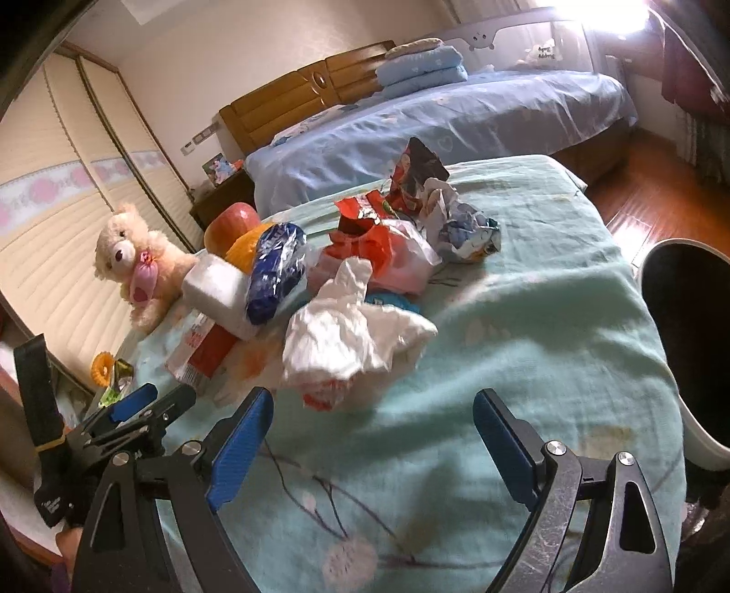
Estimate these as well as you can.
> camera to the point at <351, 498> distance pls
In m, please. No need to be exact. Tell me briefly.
The point at <351, 498> is at a depth of 0.11 m.
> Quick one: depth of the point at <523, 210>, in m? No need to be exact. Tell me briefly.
The point at <523, 210> has a depth from the camera of 0.20 m.
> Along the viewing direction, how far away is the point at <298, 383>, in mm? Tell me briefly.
Looking through the camera, the point at <298, 383> is about 106 mm away.
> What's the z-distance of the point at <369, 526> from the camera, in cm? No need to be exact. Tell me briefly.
The estimated depth of the point at <369, 526> from the camera is 10 cm.
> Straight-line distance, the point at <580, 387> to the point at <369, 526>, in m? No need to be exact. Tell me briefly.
From the point at <580, 387> to the point at <369, 526> it is 0.12 m.
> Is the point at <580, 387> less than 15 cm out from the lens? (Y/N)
Y.
